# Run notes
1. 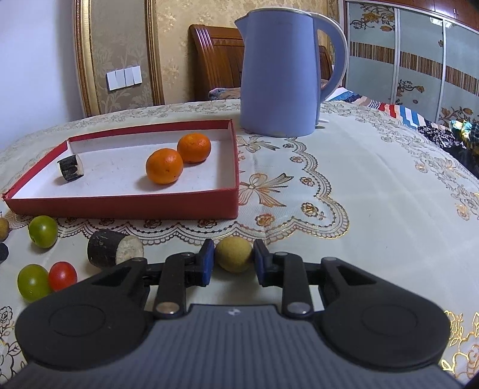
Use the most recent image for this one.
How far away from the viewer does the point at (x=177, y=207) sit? 193 mm
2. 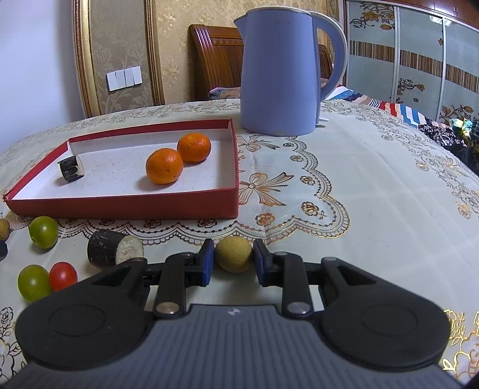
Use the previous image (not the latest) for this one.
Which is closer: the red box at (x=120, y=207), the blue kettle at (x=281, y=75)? the red box
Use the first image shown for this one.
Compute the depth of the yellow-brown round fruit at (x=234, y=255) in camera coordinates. 130 mm
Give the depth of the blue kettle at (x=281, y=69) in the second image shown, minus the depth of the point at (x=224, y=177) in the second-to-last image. 62 mm
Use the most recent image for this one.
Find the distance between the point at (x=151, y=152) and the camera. 331 mm
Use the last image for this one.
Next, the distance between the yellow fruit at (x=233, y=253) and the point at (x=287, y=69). 319 mm
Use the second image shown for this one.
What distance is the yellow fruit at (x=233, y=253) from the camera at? 129 mm
